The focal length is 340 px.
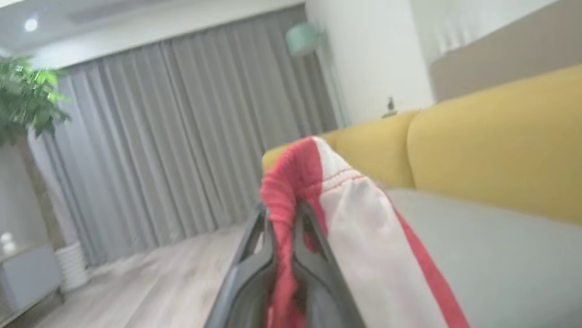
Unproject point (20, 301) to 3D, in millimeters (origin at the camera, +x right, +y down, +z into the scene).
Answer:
(-1684, 852, 1947)

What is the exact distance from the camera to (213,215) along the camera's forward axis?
3.57 metres

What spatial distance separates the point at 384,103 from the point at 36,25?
3215 millimetres

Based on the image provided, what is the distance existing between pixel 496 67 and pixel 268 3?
284.3 centimetres

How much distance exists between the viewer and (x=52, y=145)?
3.37 m

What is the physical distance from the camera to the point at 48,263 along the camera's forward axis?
2.30 meters

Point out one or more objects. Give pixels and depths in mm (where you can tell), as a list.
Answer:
- potted plant (8,102): 2487 mm
- garment (365,254)

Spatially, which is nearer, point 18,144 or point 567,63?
point 567,63

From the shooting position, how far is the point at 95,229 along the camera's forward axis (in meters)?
3.40

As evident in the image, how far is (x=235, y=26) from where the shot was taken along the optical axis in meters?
3.63

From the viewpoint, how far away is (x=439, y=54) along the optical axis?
1799mm

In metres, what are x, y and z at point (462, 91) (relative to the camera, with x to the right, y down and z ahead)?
(0.801, -0.339, 1.603)

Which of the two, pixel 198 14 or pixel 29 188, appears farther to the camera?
pixel 198 14

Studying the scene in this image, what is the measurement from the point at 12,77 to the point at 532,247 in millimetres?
3335

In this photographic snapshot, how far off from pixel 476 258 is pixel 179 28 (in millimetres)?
3609

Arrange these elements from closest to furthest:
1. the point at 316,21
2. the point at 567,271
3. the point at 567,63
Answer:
the point at 567,271
the point at 567,63
the point at 316,21

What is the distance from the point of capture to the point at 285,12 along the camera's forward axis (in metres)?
3.71

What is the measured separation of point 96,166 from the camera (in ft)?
11.23
